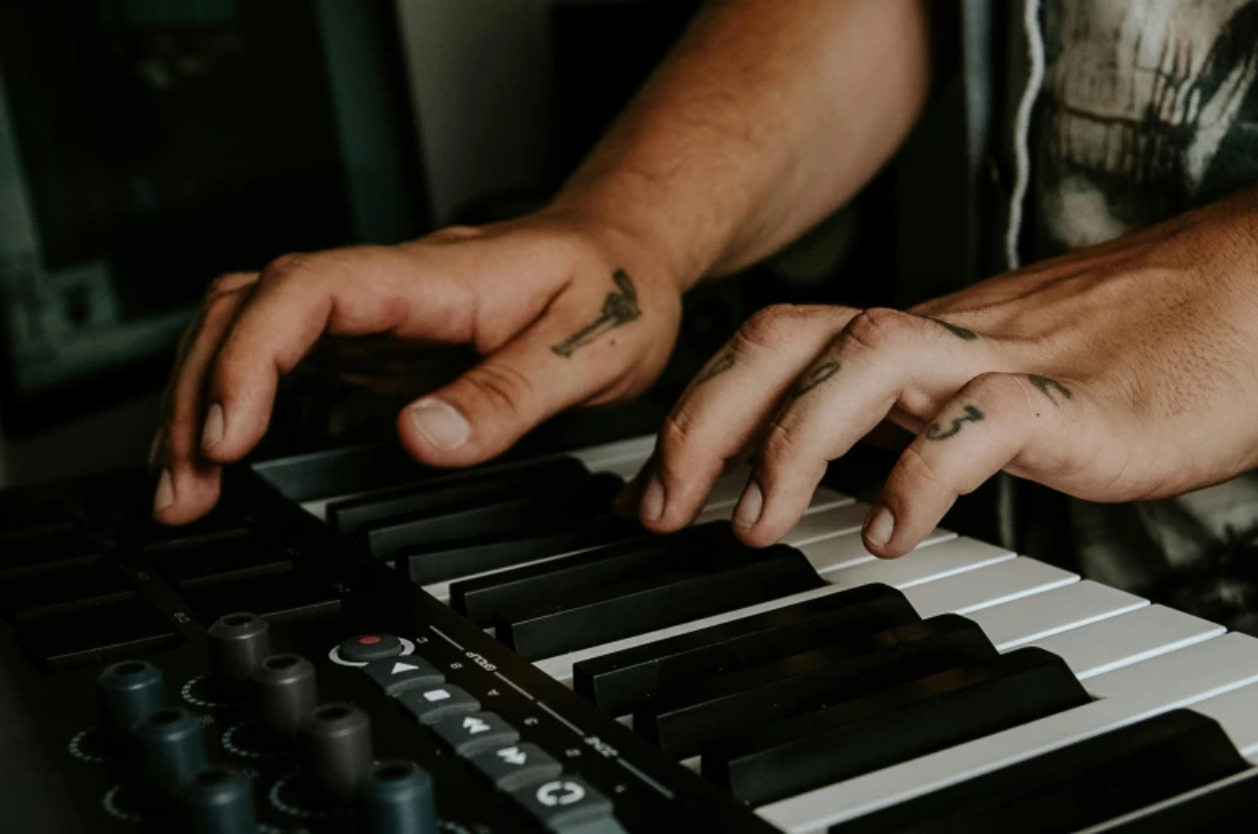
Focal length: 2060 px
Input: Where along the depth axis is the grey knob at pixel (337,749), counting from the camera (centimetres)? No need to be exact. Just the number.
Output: 42
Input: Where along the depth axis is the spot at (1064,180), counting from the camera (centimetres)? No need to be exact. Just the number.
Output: 76
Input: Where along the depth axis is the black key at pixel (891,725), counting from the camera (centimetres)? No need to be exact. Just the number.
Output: 46
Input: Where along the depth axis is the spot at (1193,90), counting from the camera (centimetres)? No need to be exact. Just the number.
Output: 71
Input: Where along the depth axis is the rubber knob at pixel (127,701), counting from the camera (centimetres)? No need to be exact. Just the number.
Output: 45
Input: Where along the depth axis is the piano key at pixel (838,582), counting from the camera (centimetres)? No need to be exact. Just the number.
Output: 56
